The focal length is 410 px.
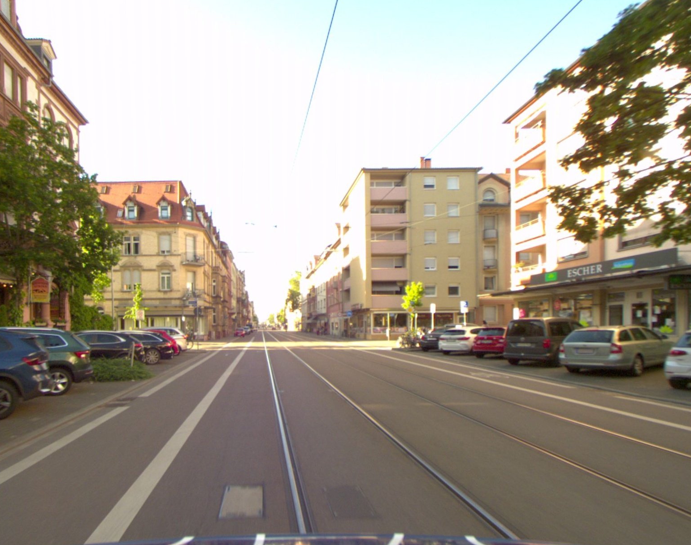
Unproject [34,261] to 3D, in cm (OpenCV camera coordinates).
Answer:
(-1203, -56, 1397)

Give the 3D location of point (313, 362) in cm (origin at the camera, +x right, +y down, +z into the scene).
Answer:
(-150, 398, 1780)

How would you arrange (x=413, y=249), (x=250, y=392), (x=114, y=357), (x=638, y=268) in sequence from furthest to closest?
(x=413, y=249), (x=638, y=268), (x=114, y=357), (x=250, y=392)

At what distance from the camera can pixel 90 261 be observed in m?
16.9

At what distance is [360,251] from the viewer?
4625cm

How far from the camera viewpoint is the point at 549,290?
81.6ft

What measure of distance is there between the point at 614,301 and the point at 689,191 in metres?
12.1

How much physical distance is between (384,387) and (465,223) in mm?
37782

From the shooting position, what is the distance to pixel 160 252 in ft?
132

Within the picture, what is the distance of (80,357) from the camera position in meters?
8.64

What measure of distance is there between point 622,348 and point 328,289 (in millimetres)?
60752

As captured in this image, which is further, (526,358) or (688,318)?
(688,318)

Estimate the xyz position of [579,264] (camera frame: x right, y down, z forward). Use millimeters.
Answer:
(12184, -170, 25507)

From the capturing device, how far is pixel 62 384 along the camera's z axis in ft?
28.3

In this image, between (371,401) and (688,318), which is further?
(688,318)

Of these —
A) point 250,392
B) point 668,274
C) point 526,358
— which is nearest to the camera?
point 250,392

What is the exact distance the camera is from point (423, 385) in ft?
37.2

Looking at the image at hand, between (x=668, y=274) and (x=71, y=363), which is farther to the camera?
(x=668, y=274)

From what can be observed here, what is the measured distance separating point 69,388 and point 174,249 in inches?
1367

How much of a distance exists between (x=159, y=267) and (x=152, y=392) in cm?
3357

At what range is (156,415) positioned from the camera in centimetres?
722

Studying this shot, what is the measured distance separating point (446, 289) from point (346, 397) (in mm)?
37374

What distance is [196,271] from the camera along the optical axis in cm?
4235
